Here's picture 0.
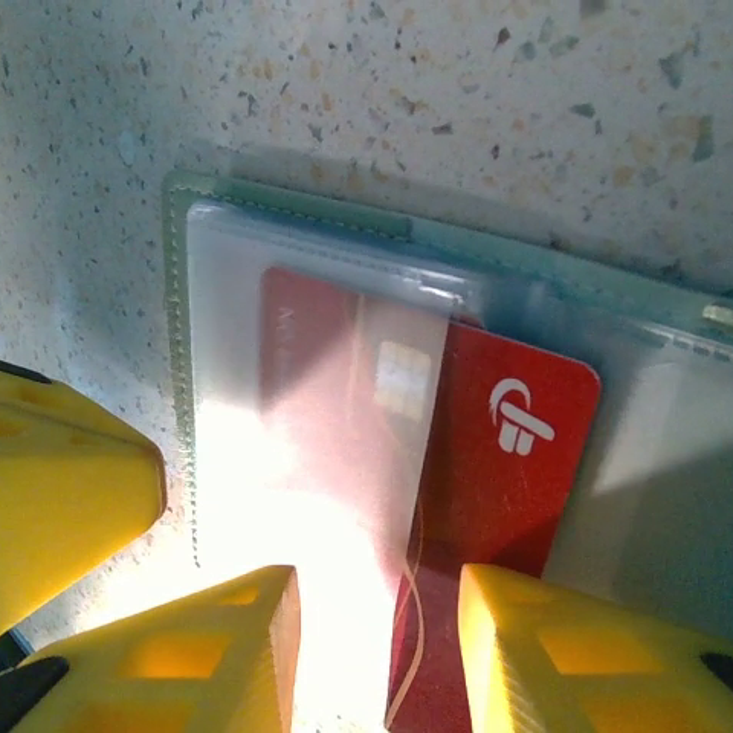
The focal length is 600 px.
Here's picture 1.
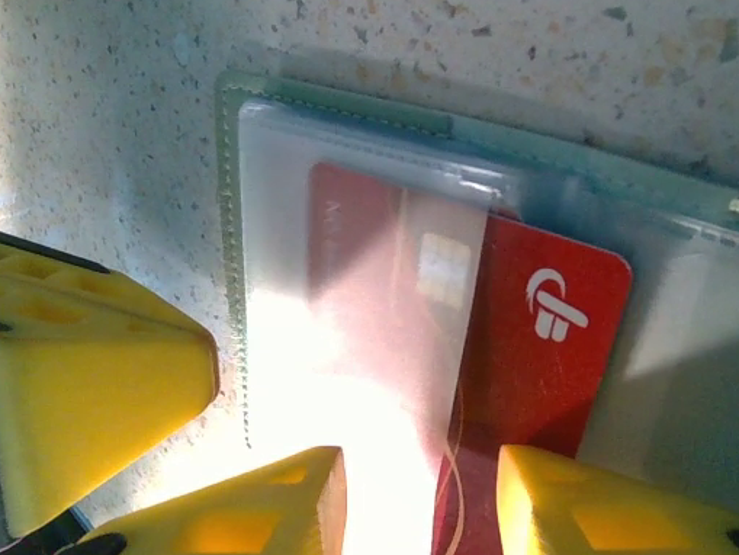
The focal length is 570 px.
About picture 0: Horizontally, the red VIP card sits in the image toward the right.
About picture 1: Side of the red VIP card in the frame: right.
